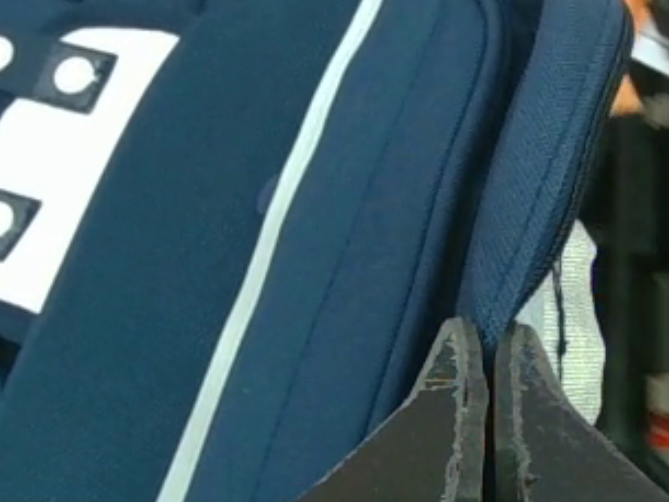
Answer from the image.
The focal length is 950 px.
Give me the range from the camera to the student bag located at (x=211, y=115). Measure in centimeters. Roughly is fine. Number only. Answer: 26
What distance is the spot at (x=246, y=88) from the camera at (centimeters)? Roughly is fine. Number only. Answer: 26
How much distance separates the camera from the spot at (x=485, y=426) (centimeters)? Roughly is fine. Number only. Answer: 10
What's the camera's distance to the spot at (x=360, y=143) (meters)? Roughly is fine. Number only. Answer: 0.23
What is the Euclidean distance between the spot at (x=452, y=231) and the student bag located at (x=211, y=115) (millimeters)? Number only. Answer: 88
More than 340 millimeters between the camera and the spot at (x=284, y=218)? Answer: no
